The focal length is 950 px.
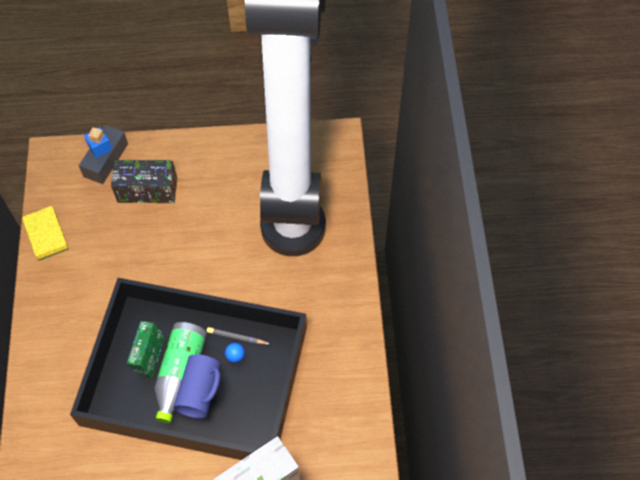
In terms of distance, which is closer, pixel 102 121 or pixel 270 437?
pixel 270 437

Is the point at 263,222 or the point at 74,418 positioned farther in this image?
the point at 263,222

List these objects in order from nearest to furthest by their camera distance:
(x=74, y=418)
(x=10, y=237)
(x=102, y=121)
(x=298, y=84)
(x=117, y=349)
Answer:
(x=298, y=84) < (x=74, y=418) < (x=117, y=349) < (x=10, y=237) < (x=102, y=121)

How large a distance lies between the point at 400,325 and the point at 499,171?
0.728 meters

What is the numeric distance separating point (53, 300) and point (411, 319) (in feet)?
2.715

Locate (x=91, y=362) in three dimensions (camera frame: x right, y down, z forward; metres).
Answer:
(-0.452, 0.242, 1.871)

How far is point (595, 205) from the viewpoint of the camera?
292.8 centimetres

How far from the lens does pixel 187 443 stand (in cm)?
182.4

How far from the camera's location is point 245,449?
1.786 m

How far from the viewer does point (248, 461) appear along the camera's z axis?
5.371 feet

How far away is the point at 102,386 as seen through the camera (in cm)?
192.3

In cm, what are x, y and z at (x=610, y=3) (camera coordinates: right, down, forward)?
(101.7, -82.8, 331.1)

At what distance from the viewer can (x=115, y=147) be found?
2147 mm

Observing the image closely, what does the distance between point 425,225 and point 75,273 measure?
76.2 cm

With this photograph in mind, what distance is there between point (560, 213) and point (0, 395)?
5.580 ft

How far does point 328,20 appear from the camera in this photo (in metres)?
3.288

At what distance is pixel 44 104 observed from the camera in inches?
123.27
